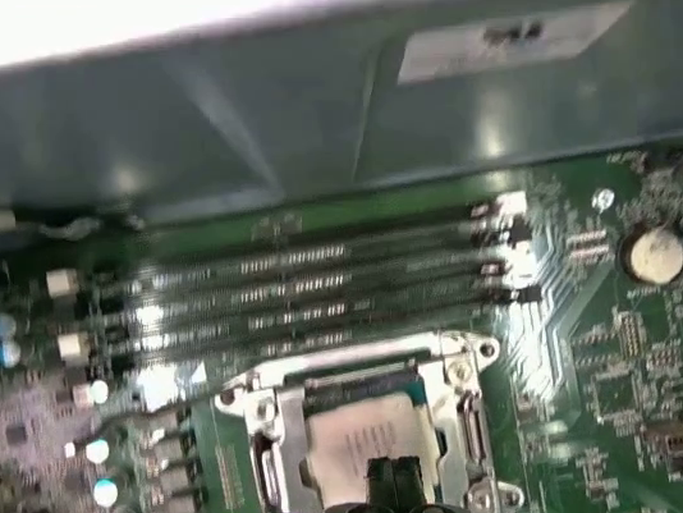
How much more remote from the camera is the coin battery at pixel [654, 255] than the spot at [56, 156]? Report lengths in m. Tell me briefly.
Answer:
0.079 m farther.
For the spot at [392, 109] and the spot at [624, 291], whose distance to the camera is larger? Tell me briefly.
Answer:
The spot at [624, 291], it's more distant.
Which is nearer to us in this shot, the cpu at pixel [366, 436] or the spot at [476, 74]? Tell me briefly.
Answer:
Going with the spot at [476, 74].
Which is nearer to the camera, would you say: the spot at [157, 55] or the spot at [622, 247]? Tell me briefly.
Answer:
I'd say the spot at [157, 55].
